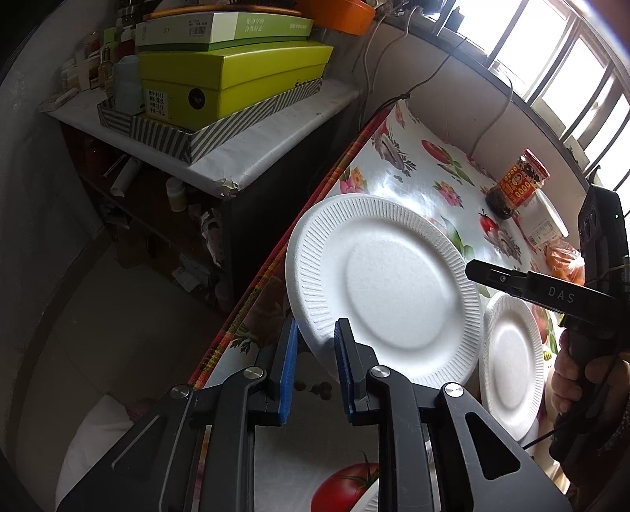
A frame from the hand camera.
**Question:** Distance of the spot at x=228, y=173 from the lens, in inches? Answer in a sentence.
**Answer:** Its depth is about 8.4 inches.

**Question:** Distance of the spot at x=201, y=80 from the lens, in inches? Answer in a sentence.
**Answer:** Its depth is about 6.5 inches.

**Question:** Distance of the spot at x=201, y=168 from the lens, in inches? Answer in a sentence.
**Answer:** Its depth is about 8.2 inches.

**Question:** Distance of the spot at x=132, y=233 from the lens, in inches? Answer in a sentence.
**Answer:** Its depth is about 24.6 inches.

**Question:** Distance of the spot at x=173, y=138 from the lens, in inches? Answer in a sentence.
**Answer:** Its depth is about 7.2 inches.

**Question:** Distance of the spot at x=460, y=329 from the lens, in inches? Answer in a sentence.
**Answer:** Its depth is about 6.4 inches.

